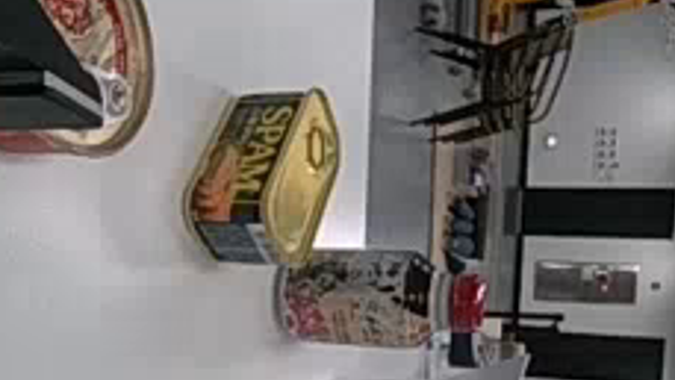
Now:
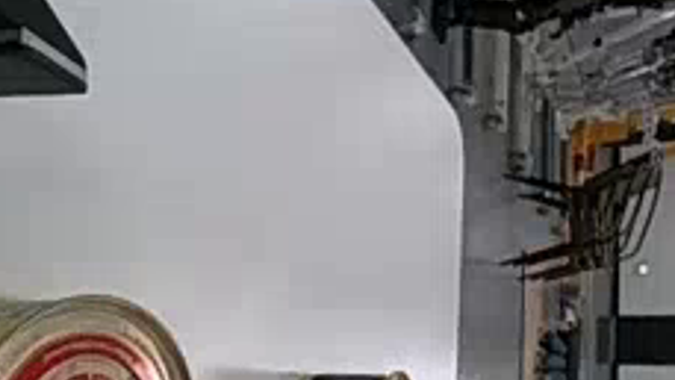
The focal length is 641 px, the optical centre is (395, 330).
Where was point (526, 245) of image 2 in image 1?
[437, 105]
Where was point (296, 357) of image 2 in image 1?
[225, 76]
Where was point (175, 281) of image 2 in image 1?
out of view
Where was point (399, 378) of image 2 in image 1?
[318, 95]
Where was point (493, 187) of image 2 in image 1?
[405, 39]
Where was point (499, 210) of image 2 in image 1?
[411, 66]
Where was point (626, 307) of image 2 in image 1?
[533, 179]
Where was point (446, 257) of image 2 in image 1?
[358, 38]
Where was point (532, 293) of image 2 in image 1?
[442, 156]
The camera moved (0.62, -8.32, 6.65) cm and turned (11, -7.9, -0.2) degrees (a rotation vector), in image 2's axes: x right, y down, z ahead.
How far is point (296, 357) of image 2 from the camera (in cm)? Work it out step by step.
Same point in image 1: (225, 76)
Lens distortion: small
With the camera's turn undone = (225, 76) rotated by (-11, 7.9, 0.2) degrees = (324, 214)
Parallax in y = 214 - 357 = -143 px
Pixels from centre = 214 - 330 = -116 px
Depth = (focal length * move down - pixels from centre * move ahead) / parallax = (641 * (-8.32) - (-116) * 6.65) / (-143) = (-5333.12 - (-771.4)) / (-143) = -4561.72 / (-143) = 31.9 cm
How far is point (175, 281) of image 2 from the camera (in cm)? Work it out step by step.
Same point in image 1: out of view, so can't triangulate
Depth ~ 23.7 cm
